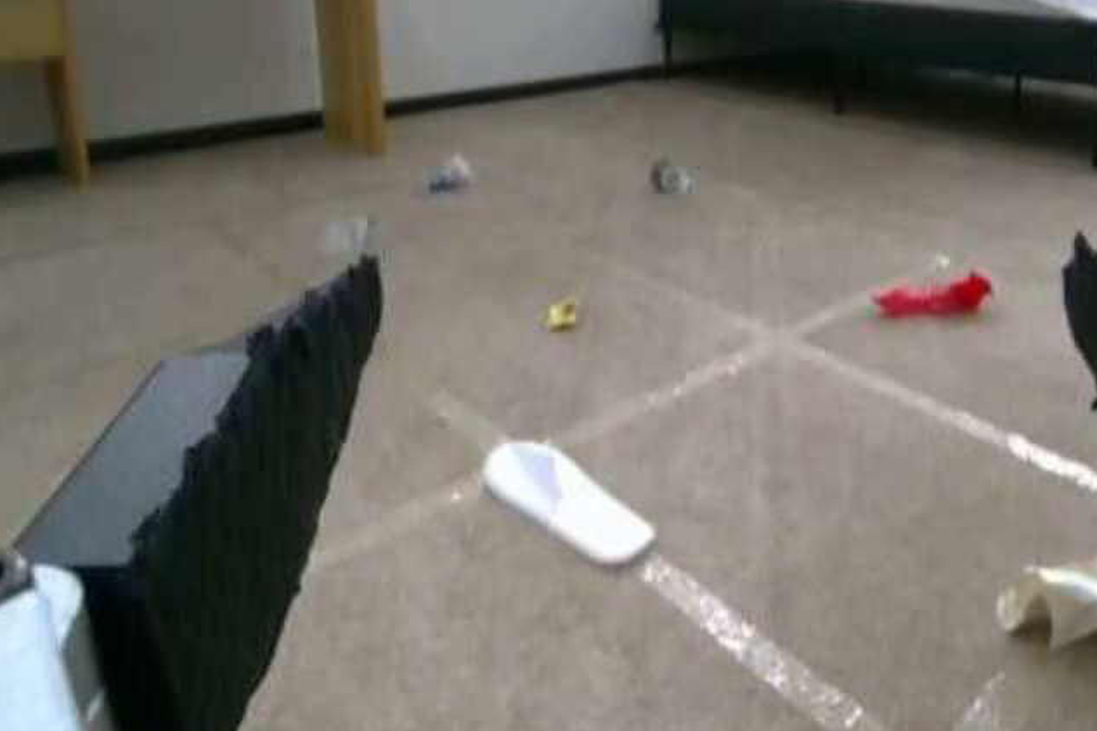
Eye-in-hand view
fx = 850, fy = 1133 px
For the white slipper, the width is 83mm.
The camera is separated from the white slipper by 1088mm.
